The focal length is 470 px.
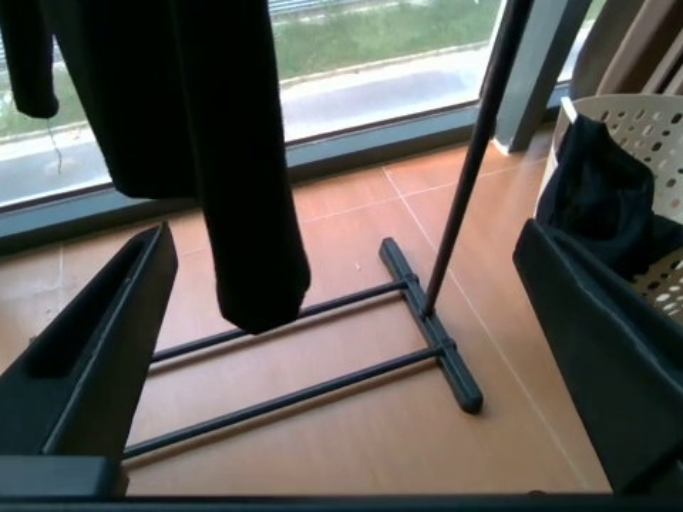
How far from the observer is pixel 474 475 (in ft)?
2.830

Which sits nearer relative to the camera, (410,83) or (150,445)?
(150,445)

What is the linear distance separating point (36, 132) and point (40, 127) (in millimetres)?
17

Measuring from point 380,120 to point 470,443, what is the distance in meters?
0.867

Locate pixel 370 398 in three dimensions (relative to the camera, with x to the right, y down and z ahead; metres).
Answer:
(0.057, 0.288, 0.942)

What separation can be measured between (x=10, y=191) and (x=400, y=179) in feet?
3.286

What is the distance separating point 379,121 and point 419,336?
0.633m

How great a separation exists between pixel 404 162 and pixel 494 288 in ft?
1.469

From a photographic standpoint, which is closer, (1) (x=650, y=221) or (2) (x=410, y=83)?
(1) (x=650, y=221)

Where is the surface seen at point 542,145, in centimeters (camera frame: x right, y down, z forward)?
(62.7, -34.5, 149.0)

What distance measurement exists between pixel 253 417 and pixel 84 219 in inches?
25.79

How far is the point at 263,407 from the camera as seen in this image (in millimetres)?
902

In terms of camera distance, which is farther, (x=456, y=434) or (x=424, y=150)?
(x=424, y=150)

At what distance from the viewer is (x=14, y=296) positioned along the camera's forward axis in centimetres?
104.6

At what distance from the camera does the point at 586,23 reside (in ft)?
4.645

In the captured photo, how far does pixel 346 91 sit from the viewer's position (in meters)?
1.217

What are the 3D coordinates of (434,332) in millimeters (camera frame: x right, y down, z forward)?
(199, 164, 1015)

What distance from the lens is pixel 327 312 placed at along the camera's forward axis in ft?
3.477

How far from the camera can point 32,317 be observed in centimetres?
101.3

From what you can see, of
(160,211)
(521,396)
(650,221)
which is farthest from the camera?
(160,211)

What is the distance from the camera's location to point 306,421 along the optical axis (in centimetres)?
90.7

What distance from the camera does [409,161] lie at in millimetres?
1350

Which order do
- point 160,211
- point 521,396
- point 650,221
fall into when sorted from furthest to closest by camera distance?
point 160,211 → point 521,396 → point 650,221
